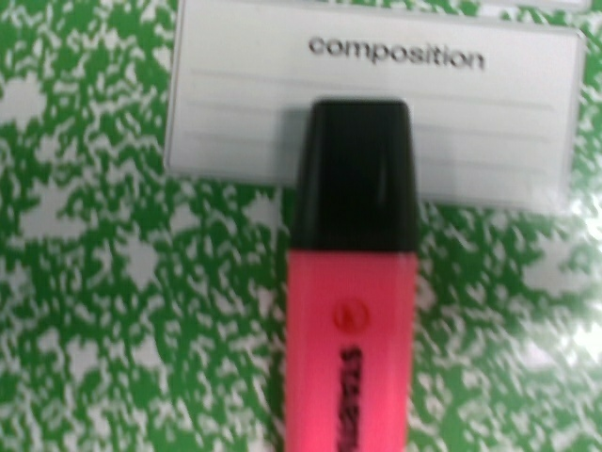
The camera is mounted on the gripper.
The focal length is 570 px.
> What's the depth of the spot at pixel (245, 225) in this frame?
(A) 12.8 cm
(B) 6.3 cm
A
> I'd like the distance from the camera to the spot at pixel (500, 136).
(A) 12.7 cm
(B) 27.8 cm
A
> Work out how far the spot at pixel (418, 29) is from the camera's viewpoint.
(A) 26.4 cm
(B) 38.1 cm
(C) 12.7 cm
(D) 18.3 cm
C
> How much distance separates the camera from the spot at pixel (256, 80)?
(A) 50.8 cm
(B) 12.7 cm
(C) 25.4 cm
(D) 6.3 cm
B
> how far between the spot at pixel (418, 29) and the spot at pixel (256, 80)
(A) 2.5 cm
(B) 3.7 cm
B
